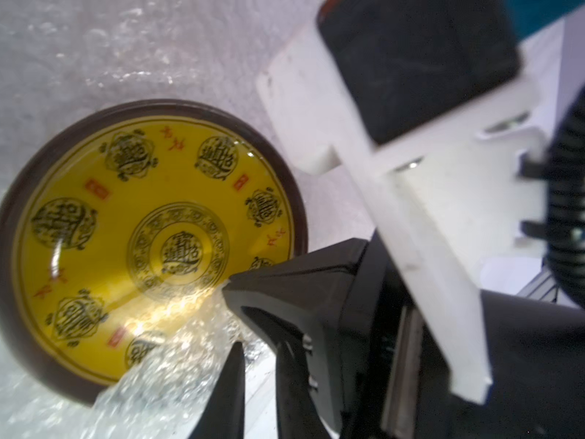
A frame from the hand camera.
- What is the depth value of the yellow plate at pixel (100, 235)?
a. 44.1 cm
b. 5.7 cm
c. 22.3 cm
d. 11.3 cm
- d
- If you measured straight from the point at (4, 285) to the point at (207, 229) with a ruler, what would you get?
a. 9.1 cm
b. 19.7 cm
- a
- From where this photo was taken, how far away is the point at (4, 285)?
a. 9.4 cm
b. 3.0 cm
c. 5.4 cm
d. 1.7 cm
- a
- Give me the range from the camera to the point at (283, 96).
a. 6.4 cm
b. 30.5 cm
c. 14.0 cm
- a
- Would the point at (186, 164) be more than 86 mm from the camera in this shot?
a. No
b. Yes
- b
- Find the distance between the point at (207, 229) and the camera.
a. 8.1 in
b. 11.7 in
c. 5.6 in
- c
